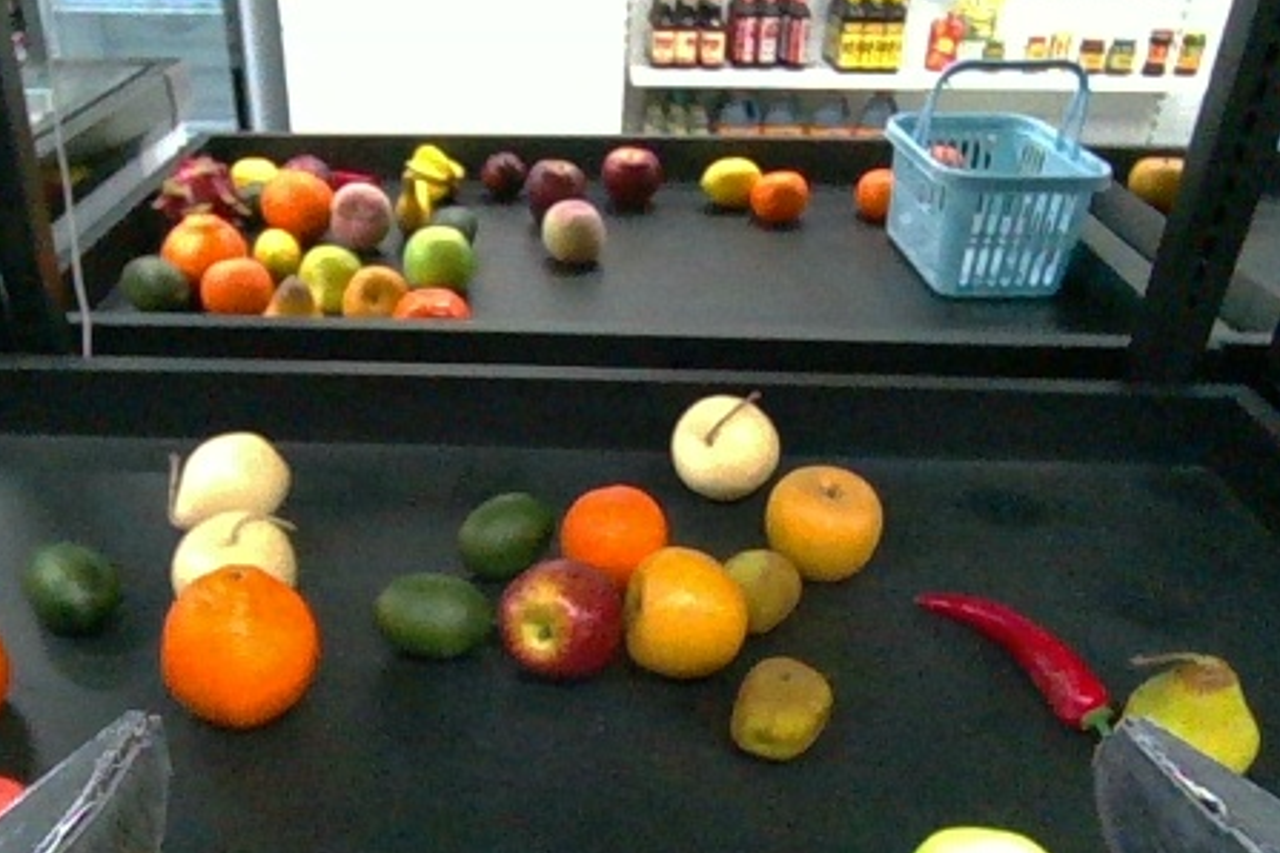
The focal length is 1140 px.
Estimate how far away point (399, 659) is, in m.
0.772
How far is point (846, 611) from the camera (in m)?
0.826
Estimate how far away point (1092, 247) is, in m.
1.341
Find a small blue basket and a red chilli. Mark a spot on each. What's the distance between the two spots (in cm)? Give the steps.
Small blue basket: at (997, 201), depth ~ 131.3 cm
Red chilli: at (1049, 662), depth ~ 74.6 cm
Difference in the image plane ~ 49.6 cm
Depth difference = 131.3 - 74.6 = 56.7 cm
Total distance = sqrt(difference in the image plane**2 + depth difference**2) = sqrt(49.6**2 + 56.7**2) = 75.3 cm
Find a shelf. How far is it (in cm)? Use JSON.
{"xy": [471, 805], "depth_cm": 66.4}
